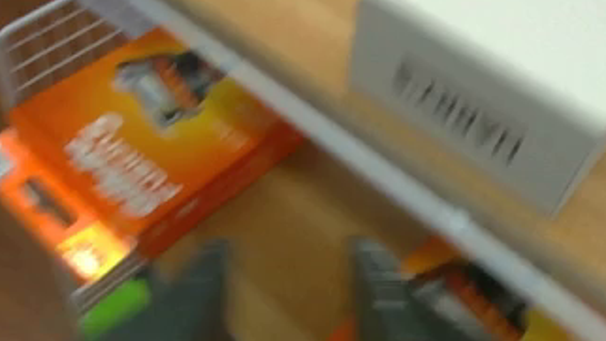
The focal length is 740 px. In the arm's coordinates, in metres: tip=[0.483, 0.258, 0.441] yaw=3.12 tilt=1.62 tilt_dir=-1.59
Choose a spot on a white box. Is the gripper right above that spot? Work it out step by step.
White box: at (526, 29)
Where the gripper would land: (288, 253)
Gap right in the picture ≈ 0.044 m
Gap up in the picture ≈ 0.030 m
Picture right, in the arm's axes = (cos(yaw), sin(yaw)) = (cos(3.12), sin(3.12)) = (-1.000, 0.022)
Picture up, in the arm's axes = (-sin(yaw), cos(yaw)) = (-0.022, -1.000)
Move = gap right × picture right + gap up × picture up = 0.044 × (-1.000, 0.022) + 0.030 × (-0.022, -1.000) = (-0.045, -0.029) m
New position = tip + move = (0.483, 0.258) + (-0.045, -0.029) = (0.438, 0.229) m
Distance to move = √((-0.045)² + (-0.029)²) = 0.054 m
Lined up (within 0.02 m)? 0.054 ≥ 0.02, so no
